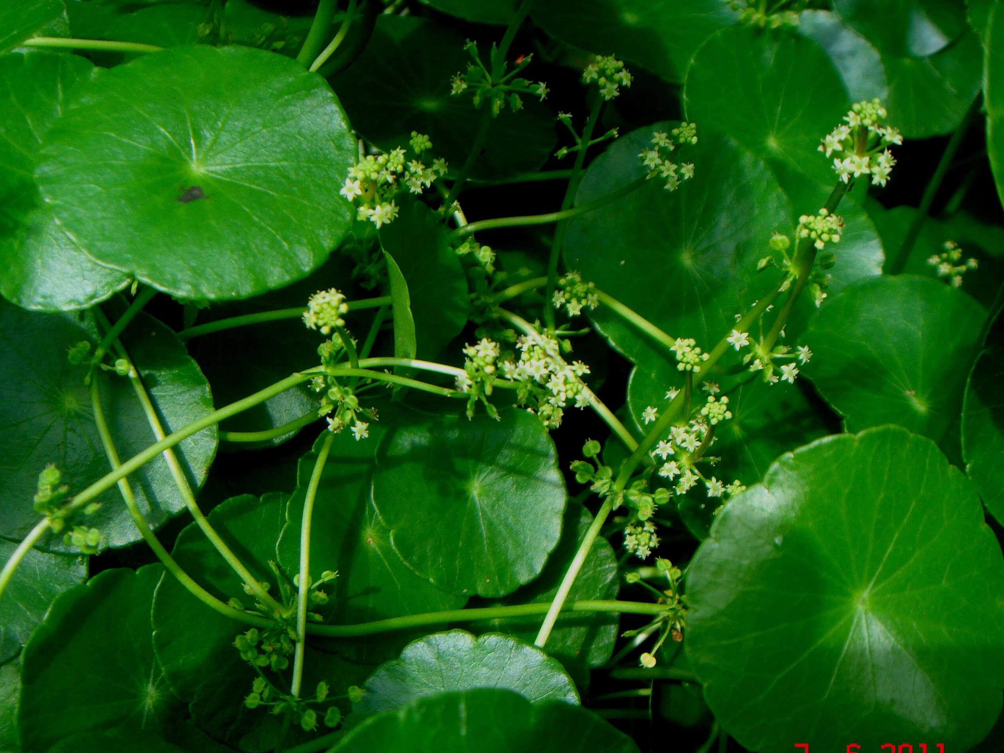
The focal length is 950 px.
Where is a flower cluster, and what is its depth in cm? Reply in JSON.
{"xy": [389, 180], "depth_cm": 17.6}
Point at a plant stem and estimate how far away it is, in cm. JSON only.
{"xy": [482, 615], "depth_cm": 19.1}
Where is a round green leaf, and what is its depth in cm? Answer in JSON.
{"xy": [853, 609], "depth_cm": 18.7}
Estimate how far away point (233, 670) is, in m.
0.190
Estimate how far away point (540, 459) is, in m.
0.198
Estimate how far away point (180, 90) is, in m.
0.177
